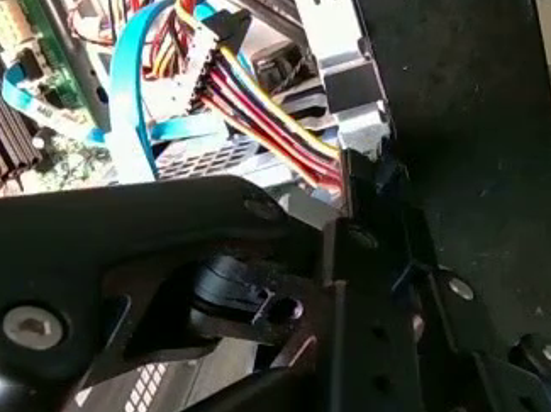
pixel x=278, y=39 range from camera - 0.300 m
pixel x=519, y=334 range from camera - 0.168 m
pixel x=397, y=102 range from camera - 0.148 m
